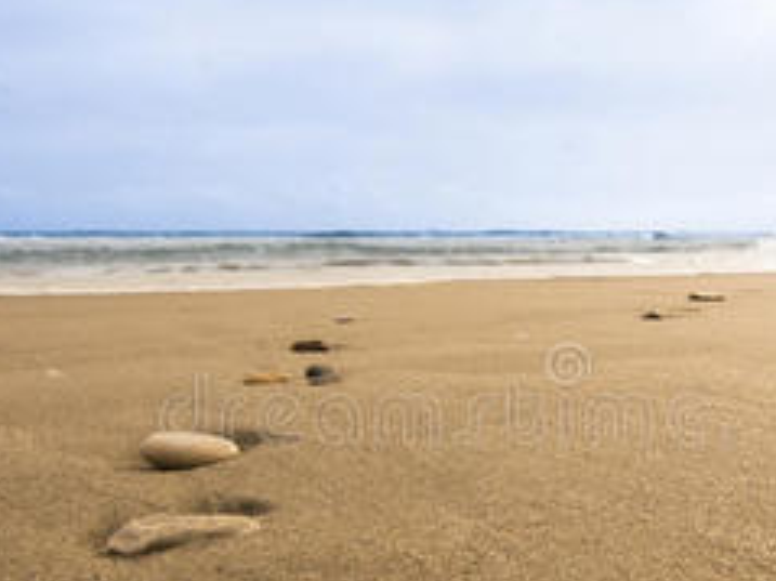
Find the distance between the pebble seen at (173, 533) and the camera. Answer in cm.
34.9
